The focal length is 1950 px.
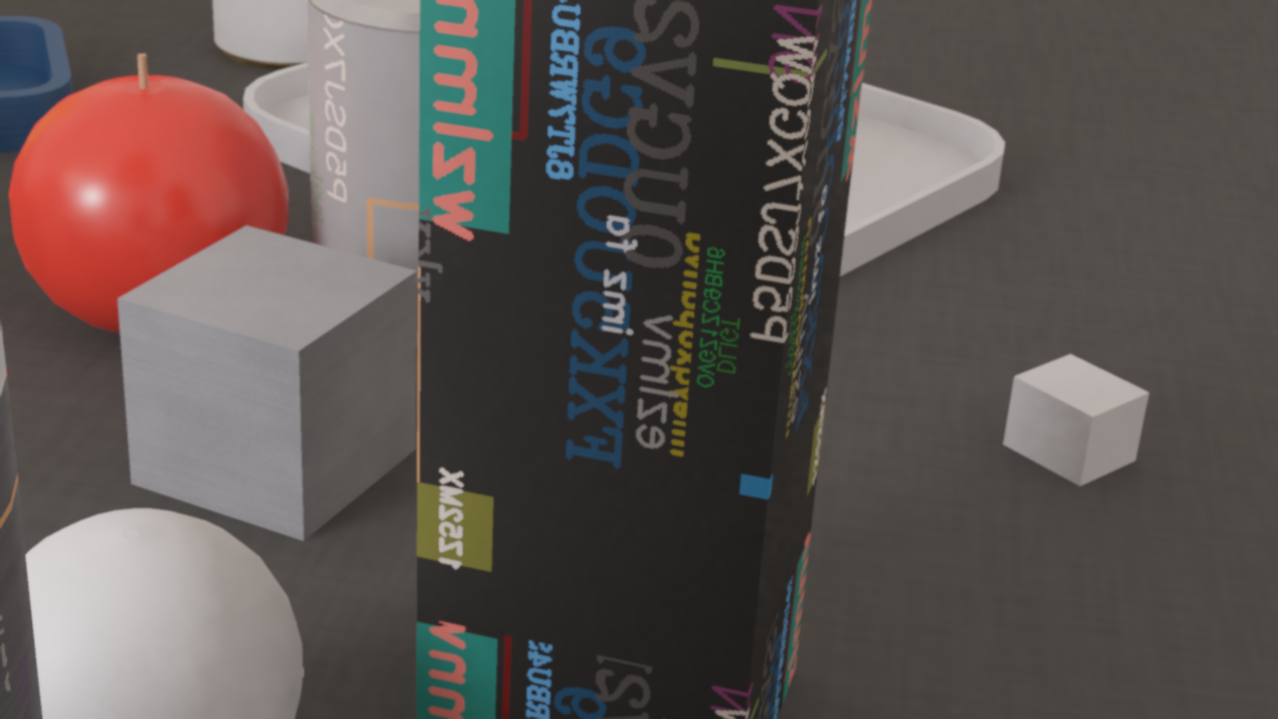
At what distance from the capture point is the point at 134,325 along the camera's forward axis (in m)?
0.508

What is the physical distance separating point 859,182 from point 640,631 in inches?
15.05

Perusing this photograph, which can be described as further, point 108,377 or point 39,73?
point 39,73

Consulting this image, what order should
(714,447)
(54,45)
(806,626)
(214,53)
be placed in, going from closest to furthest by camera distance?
(714,447) < (806,626) < (54,45) < (214,53)

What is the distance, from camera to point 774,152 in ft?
1.133

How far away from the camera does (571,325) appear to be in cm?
37.2

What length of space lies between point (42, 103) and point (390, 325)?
275 mm

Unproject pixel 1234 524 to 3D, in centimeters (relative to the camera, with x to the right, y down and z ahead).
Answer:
(16.7, 4.6, 54.6)

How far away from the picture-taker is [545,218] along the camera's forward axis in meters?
0.364

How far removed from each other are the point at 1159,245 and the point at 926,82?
18.2 centimetres

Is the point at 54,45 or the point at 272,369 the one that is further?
the point at 54,45

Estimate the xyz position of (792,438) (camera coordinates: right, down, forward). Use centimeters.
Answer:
(3.1, 1.6, 39.5)

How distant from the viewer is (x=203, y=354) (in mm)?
501

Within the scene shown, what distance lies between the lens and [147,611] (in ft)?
1.235

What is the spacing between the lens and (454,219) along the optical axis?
1.210ft

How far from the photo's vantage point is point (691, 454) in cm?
37.7

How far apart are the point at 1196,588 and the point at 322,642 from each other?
0.749 feet
